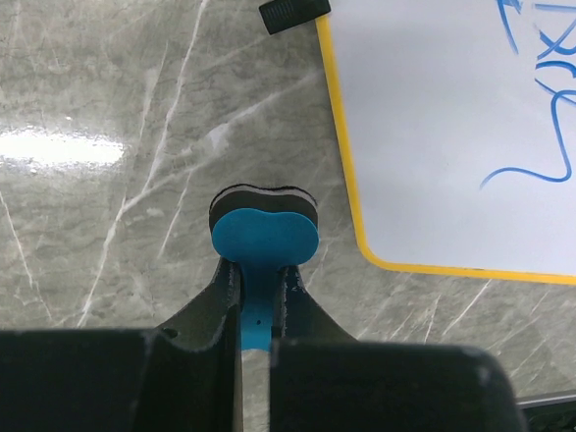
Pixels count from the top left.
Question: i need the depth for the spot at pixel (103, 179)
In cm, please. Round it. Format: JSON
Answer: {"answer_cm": 20}

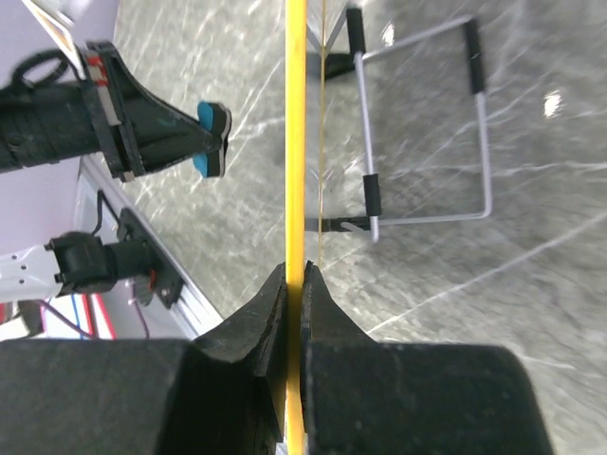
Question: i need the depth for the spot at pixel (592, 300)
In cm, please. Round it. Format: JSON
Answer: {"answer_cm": 25}

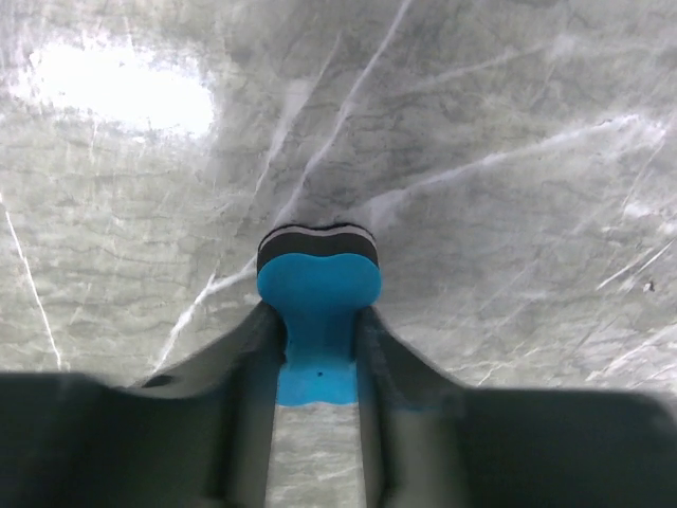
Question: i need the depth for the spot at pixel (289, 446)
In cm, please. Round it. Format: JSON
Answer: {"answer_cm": 21}

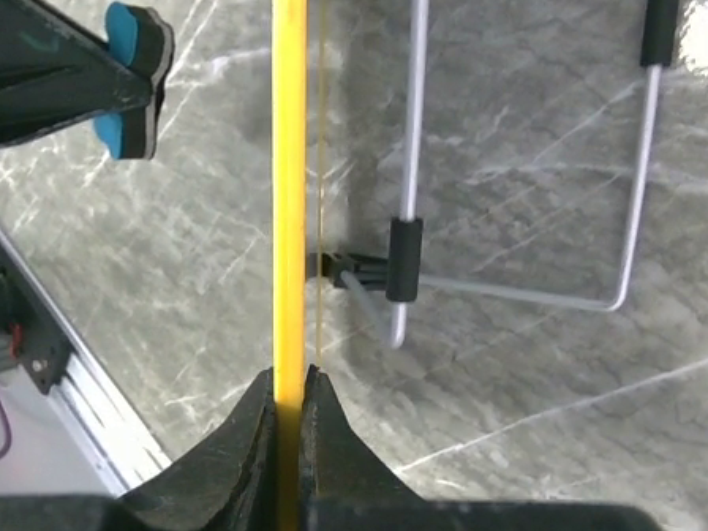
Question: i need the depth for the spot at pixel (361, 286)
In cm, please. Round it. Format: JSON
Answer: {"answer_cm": 33}

